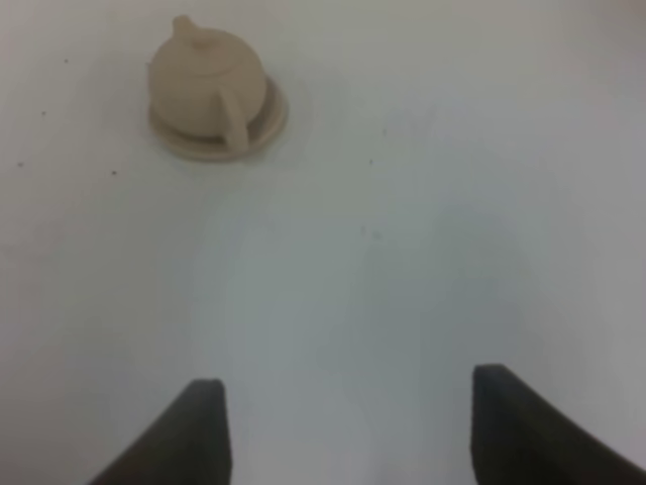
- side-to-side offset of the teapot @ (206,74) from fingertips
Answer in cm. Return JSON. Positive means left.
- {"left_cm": 8.6}
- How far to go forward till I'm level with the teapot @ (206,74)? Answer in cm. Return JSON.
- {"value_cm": 35.4}
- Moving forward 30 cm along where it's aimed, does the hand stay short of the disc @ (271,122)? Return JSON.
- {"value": true}
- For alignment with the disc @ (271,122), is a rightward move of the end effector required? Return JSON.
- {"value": false}
